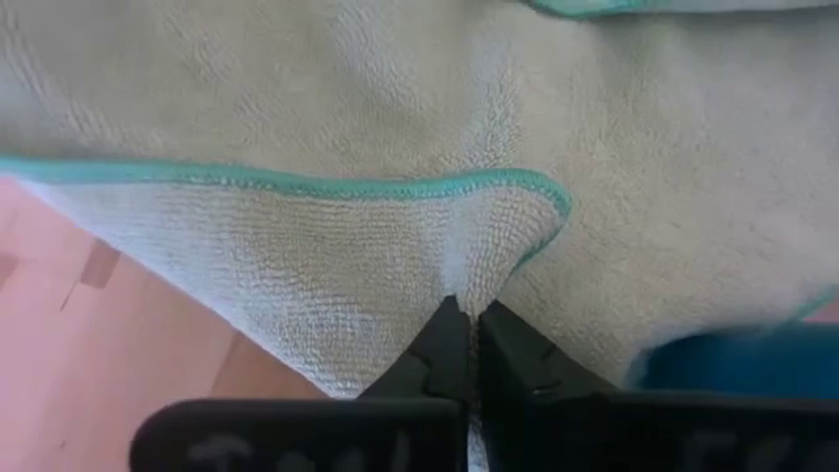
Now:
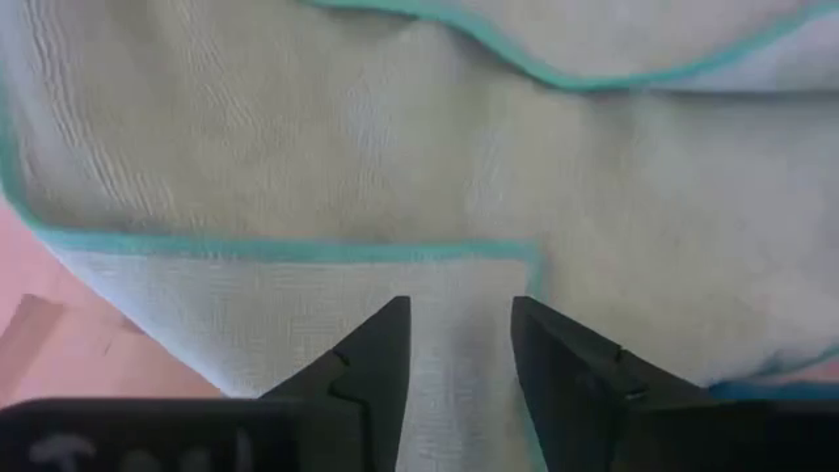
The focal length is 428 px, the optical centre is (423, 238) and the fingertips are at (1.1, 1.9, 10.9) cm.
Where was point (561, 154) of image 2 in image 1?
[570, 83]
